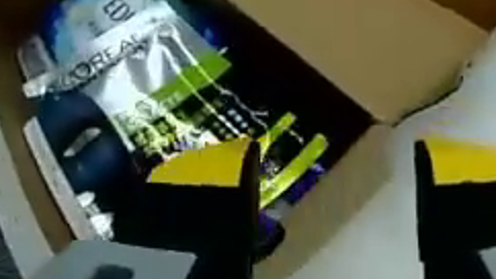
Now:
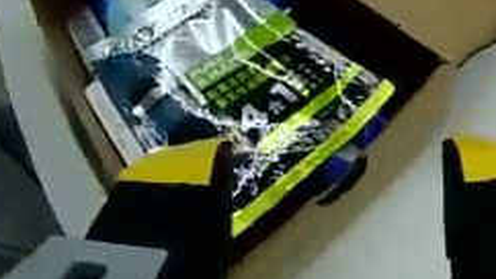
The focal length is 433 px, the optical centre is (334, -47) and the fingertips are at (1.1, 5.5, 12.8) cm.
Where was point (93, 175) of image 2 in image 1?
[32, 214]
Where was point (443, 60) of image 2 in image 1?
[376, 120]
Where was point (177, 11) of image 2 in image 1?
[116, 46]
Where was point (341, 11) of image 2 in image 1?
[273, 58]
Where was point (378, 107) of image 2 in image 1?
[312, 160]
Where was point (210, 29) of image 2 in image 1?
[146, 67]
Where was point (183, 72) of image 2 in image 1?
[115, 114]
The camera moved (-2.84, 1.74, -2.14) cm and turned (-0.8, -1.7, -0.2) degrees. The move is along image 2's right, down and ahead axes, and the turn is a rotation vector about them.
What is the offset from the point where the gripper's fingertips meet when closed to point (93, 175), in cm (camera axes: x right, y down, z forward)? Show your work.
In image 1: (32, 214)
Lens distortion: too large to triangulate
Estimated depth ≈ 24.1 cm
Right of the camera ≈ -17.0 cm
Down from the camera ≈ 15.7 cm
Offset = (right, down, depth) - fingertips = (-17.0, 15.7, 24.1) - (1.1, 5.5, 12.8) = (-18.1, 10.2, 11.3) cm
Between the fingers? no
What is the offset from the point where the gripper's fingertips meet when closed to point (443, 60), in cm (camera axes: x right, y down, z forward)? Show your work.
In image 1: (376, 120)
Lens distortion: small
Without the rotation = (376, 120) rotated by (0.8, 1.7, 0.2) degrees = (388, 114)
Disparity in x = 388 - 443 = -55 px
Pixels from centre = 388 - 334 = 54 px
Depth = (focal length * move right - pixels from centre * move ahead) / disparity = (433 * (-2.84) - 54 * (-2.14)) / (-55) = (-1229.72 - (-115.56)) / (-55) = -1114.16 / (-55) = 20.3 cm
Right of the camera ≈ 5.3 cm
Down from the camera ≈ 5.2 cm
Offset = (right, down, depth) - fingertips = (5.3, 5.2, 20.3) - (1.1, 5.5, 12.8) = (4.2, -0.3, 7.5) cm
Between the fingers? no
